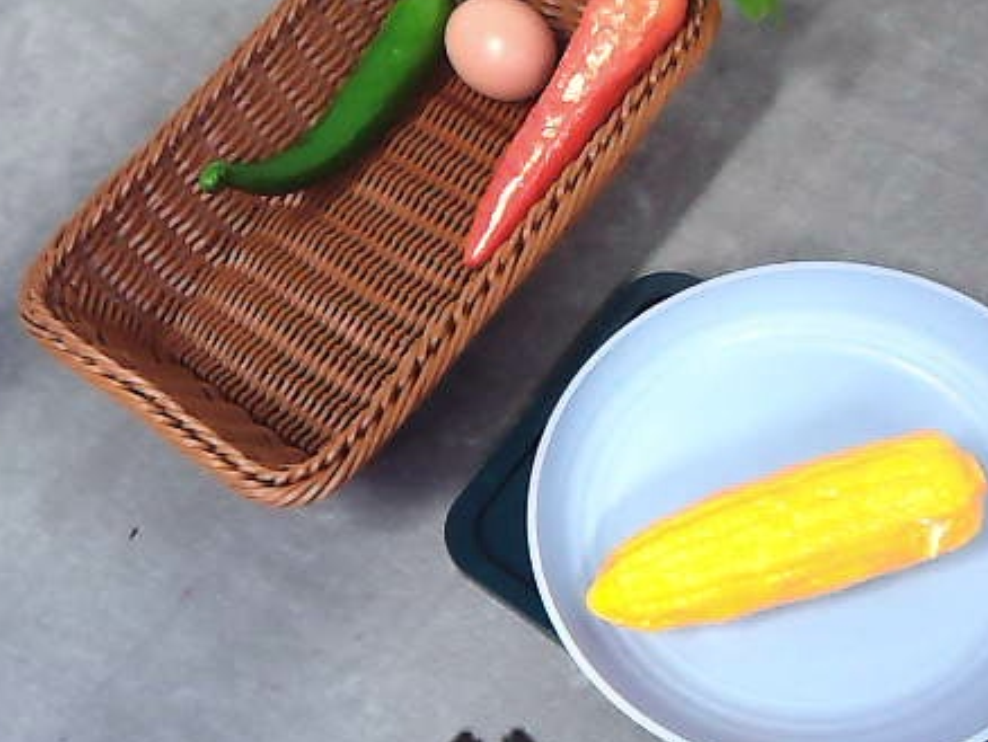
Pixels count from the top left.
the yellow-orange corn at column 795, row 531 real width: 4.4 cm
the brown wicker basket at column 267, row 314 camera depth: 47.4 cm
the red-orange carrot at column 565, row 102 distance from the brown wicker basket at column 267, row 314: 16.4 cm
range the yellow-orange corn at column 795, row 531 to the pinkish egg at column 501, row 43: 26.5 cm
